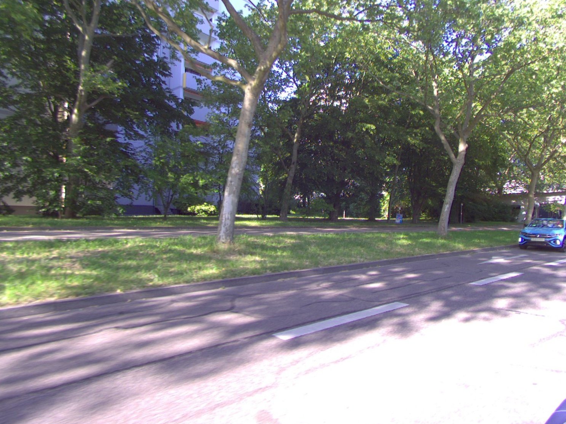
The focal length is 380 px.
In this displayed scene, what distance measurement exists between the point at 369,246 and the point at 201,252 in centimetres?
641

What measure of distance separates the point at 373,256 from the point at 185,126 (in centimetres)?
1229

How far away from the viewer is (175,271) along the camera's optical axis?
7.81m

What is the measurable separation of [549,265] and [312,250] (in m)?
7.19

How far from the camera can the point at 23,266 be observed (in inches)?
283

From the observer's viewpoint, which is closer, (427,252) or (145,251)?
(145,251)

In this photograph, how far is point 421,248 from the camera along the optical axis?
45.5ft

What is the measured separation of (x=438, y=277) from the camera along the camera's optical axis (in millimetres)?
9122

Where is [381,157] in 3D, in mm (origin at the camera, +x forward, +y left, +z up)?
(22296, -5772, 3049)

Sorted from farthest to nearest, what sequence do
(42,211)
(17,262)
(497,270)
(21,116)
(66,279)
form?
(42,211), (21,116), (497,270), (17,262), (66,279)

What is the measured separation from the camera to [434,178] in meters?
35.9

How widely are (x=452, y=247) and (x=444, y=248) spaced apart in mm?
680

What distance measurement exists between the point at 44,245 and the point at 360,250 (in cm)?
877

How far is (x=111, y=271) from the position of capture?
7.44 meters

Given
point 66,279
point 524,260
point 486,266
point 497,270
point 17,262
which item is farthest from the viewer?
point 524,260

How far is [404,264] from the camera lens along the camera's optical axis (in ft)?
36.9

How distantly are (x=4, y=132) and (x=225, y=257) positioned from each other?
1412cm

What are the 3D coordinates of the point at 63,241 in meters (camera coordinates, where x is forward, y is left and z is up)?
(9.72, 5.71, -0.74)

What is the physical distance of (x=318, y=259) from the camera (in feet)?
33.6

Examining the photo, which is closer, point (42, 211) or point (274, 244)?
point (274, 244)

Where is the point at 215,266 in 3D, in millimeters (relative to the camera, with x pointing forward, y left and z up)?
(8277, 1482, -1157)

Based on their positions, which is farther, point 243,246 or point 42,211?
point 42,211

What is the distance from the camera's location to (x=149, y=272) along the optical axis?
753cm
